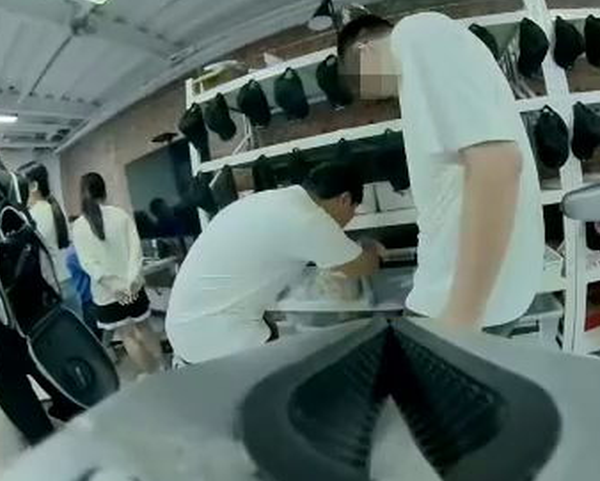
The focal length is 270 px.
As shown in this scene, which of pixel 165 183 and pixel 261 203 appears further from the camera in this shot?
pixel 165 183

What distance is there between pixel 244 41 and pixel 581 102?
2.448 m

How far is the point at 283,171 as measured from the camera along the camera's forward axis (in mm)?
1462

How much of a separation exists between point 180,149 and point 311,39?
1.319 m

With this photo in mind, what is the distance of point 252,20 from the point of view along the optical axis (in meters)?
1.775

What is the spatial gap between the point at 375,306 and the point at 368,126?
2.840ft

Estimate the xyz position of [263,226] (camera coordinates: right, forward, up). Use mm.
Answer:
(-103, 783, 39)

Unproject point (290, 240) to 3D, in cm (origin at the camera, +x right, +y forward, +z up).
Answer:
(-2.8, 78.0, 0.0)

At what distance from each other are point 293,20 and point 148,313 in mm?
2441

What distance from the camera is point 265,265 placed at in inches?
32.16

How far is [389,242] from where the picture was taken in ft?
4.885

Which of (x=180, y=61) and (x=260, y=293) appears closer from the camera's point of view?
(x=260, y=293)

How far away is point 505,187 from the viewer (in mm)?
318

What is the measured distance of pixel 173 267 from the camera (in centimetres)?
267.6

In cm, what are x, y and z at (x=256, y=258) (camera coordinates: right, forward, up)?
(-12.5, 80.6, -5.2)

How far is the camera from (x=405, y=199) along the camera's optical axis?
1.211 m

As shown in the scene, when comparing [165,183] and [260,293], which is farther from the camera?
[165,183]

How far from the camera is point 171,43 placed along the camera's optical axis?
7.677 feet

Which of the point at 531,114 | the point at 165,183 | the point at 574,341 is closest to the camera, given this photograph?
the point at 531,114

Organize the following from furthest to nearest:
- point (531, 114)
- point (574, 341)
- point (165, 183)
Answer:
point (165, 183)
point (574, 341)
point (531, 114)

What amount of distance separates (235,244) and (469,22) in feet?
4.177

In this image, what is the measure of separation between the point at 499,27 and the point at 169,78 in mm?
2959

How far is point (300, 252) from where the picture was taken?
79.9cm
